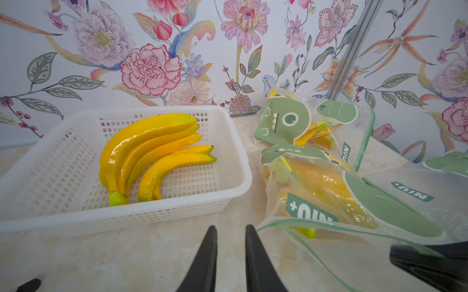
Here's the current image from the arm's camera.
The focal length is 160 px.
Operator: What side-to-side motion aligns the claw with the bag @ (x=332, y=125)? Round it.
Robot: Right by 10 inches.
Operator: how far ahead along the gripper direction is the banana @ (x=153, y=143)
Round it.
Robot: 9 inches.
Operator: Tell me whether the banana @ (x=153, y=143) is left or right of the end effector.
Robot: Left.
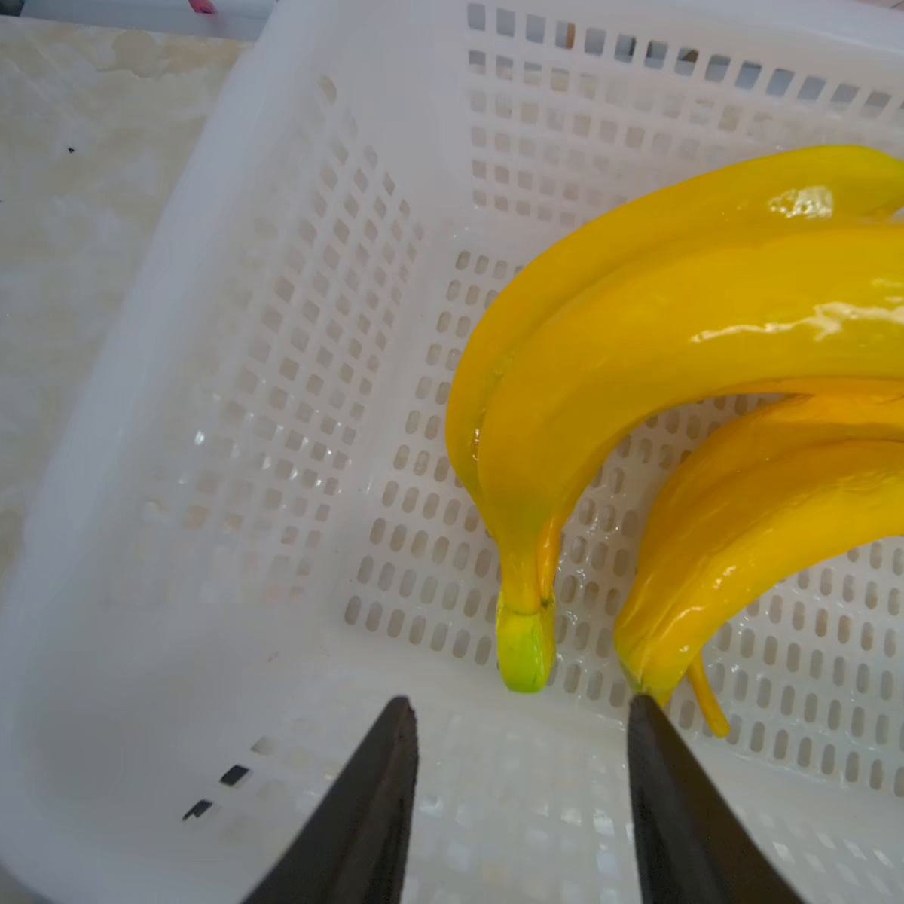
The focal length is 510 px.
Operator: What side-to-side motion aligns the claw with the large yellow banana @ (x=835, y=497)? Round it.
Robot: Right by 4 inches.
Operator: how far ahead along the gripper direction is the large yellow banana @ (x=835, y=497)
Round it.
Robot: 3 inches.
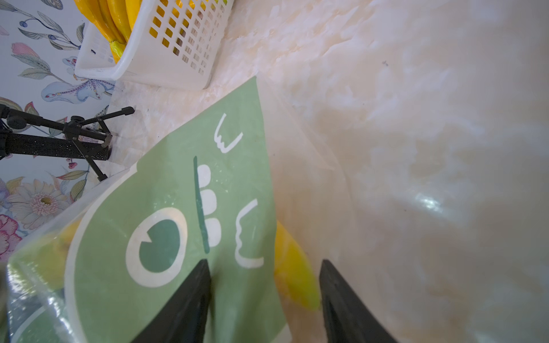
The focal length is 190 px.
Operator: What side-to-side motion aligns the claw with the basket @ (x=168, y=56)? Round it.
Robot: Left by 4 inches.
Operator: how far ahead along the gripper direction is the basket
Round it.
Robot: 7 inches.
